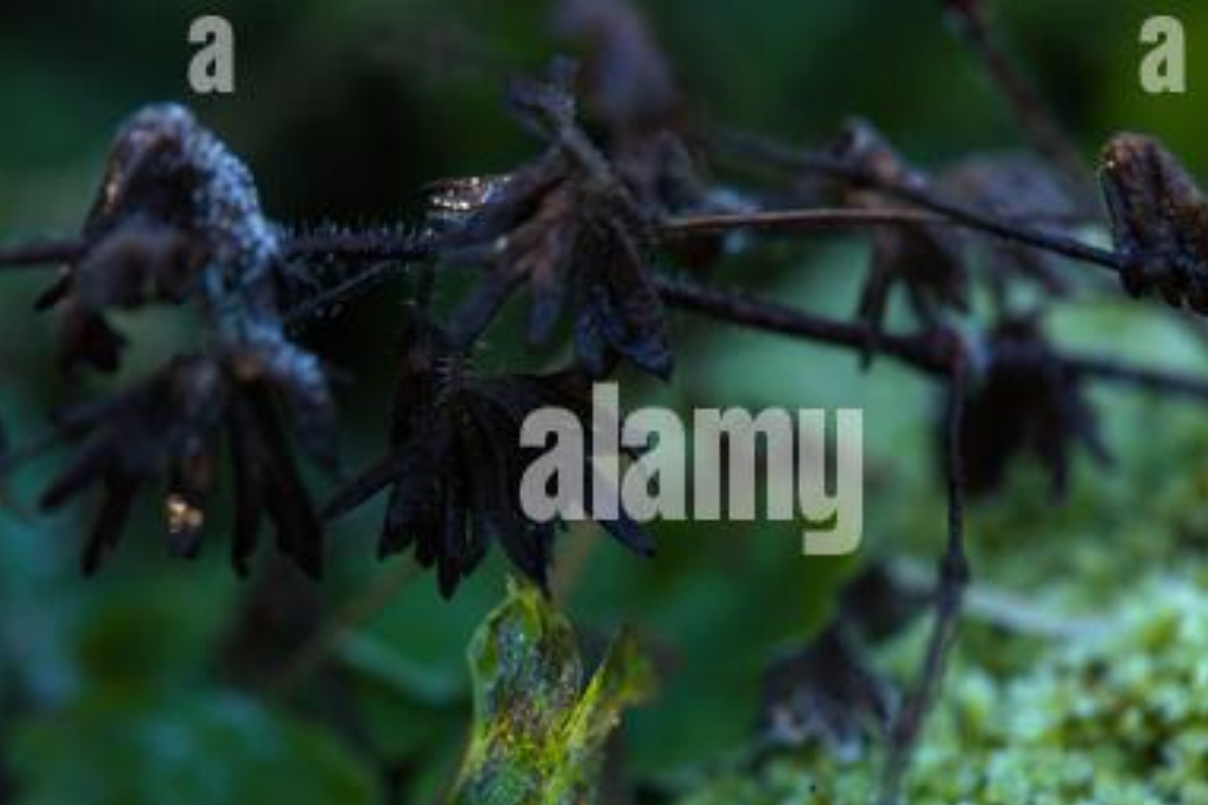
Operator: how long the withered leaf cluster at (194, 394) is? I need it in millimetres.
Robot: 28
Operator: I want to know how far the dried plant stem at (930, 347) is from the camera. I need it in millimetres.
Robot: 200
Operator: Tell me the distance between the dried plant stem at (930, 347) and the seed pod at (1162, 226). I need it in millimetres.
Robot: 37
